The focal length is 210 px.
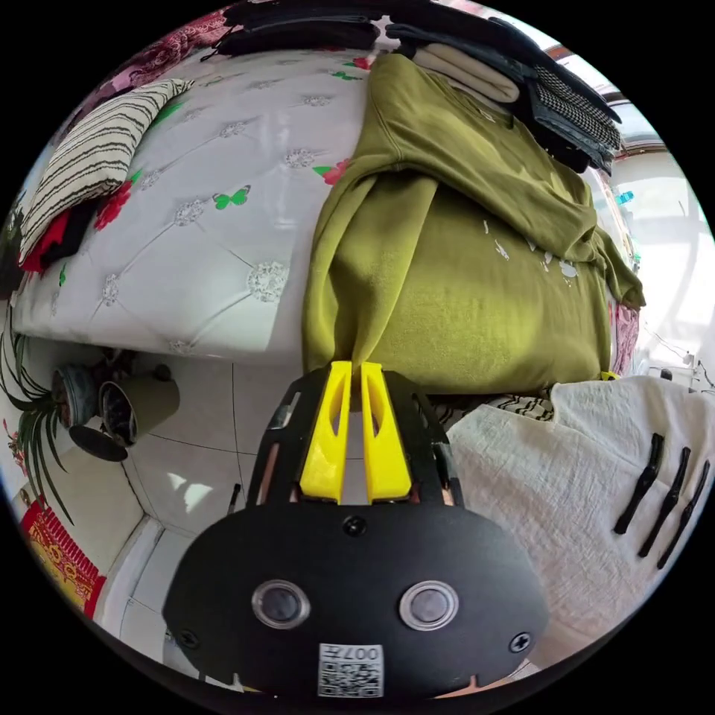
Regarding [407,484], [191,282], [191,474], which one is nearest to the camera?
[407,484]

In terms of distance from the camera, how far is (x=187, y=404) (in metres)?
0.778

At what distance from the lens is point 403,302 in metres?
0.147

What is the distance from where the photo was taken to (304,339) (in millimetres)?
144

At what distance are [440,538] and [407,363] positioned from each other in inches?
4.93

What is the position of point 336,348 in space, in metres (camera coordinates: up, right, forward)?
(0.010, -0.017, 0.151)

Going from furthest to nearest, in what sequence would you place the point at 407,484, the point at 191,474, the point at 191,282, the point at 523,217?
the point at 191,474
the point at 523,217
the point at 191,282
the point at 407,484

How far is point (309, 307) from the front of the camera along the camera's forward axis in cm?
13.1

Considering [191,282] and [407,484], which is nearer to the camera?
[407,484]

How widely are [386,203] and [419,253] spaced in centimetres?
4.8

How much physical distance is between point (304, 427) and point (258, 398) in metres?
0.887

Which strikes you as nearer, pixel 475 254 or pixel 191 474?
pixel 475 254

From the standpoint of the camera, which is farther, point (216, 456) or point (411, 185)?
point (216, 456)

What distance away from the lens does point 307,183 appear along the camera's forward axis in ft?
0.452

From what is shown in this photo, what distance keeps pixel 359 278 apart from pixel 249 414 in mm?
910

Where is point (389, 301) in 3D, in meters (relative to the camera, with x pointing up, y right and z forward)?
(0.039, 0.019, 0.129)

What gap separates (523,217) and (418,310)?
7.76 inches

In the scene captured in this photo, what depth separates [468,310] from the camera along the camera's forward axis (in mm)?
163

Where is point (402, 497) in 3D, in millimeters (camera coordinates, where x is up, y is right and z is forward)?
(-44, 14, 60)

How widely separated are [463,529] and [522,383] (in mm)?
228

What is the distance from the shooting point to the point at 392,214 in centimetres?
13.2

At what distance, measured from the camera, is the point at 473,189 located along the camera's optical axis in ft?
0.452

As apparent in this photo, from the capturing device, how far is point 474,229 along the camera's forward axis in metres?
0.166
